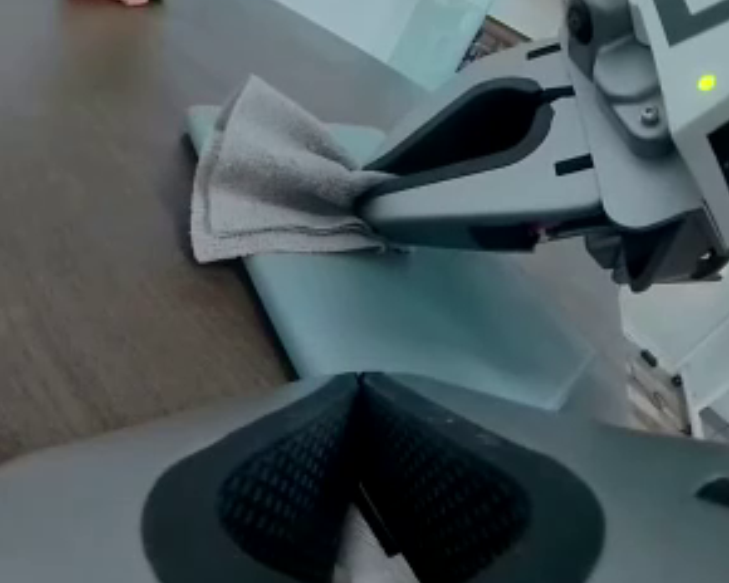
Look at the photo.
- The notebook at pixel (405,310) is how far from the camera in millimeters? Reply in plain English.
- The notebook at pixel (405,310) is at a depth of 167 mm.
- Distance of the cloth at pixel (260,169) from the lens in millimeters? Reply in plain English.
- The distance from the camera to the cloth at pixel (260,169) comes out to 140 mm.
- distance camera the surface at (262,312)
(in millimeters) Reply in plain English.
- The z-distance from the camera to the surface at (262,312) is 150 mm.
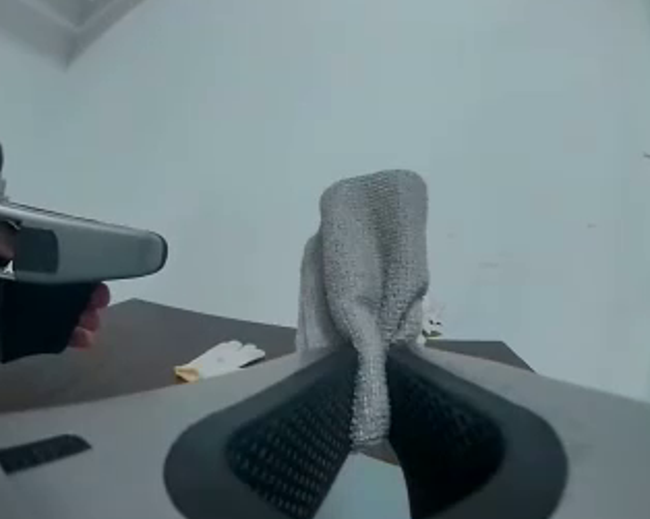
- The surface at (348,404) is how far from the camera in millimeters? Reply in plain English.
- The surface at (348,404) is at a depth of 109 mm.
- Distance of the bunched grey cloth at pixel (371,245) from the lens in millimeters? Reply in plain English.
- The distance from the camera to the bunched grey cloth at pixel (371,245) comes out to 125 mm.
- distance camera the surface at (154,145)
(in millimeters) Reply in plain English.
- The z-distance from the camera to the surface at (154,145) is 1004 mm.
